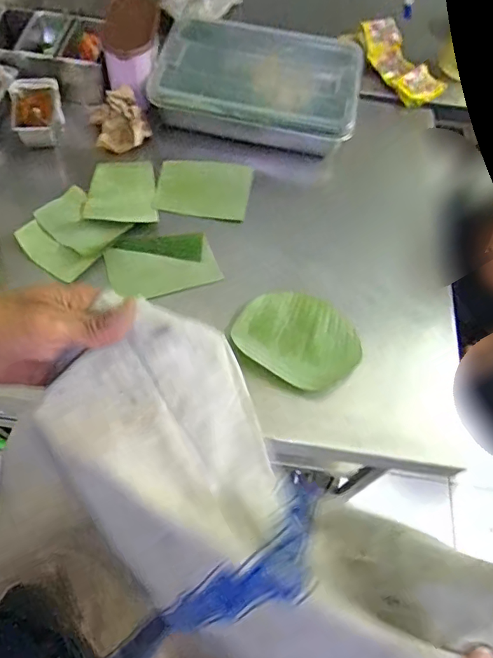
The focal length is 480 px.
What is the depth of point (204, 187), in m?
0.88
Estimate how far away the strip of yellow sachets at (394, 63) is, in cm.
103.2
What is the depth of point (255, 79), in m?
0.92
